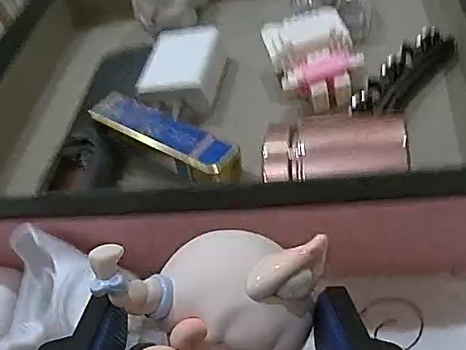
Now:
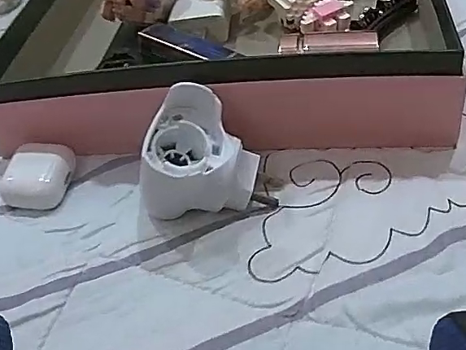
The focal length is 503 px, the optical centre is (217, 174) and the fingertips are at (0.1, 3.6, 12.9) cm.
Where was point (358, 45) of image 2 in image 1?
[377, 143]
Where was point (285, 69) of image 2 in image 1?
[278, 196]
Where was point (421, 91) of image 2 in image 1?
out of view
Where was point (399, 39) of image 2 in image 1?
[435, 104]
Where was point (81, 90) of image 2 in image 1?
[21, 214]
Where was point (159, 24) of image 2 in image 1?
[124, 98]
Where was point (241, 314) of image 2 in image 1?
out of view
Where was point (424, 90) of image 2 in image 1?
out of view
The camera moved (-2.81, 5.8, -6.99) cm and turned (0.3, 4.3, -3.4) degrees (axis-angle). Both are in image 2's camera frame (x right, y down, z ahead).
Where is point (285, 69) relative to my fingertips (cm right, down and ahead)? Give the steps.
Same point in image 1: (278, 196)
Lens distortion: small
Corrected for the turn = (278, 196) rotated by (-0.3, -4.3, 3.4) degrees = (239, 201)
Disparity in y = 201 - 69 = 132 px
Pixels from centre = 201 - 174 = 27 px
Depth = (focal length * move down - pixels from centre * move ahead) / disparity = (503 * 5.8 - 27 * (-6.99)) / 132 = (2917.4 - (-188.73)) / 132 = 3106.13 / 132 = 23.5 cm
Right of the camera = (x - centre x) * depth / focal length = (285 - 217) * 23.5 / 503 = 3.2 cm
Down from the camera = (y - centre y) * depth / focal length = (69 - 174) * 23.5 / 503 = -4.9 cm
From the fingertips = (right, down, depth) - fingertips = (3.2, -4.9, 23.5) - (0.1, 3.6, 12.9) = (3.1, -8.5, 10.6) cm
Between the fingers? no
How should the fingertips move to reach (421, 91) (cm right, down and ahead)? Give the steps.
Same point in image 1: out of view, so can't triangulate
Depth by eye ≈ 22.2 cm
Right of the camera ≈ 9.6 cm
Down from the camera ≈ -3.9 cm
From the fingertips = (right, down, depth) - fingertips = (9.6, -3.9, 22.2) - (0.1, 3.6, 12.9) = (9.5, -7.5, 9.3) cm
Between the fingers? no
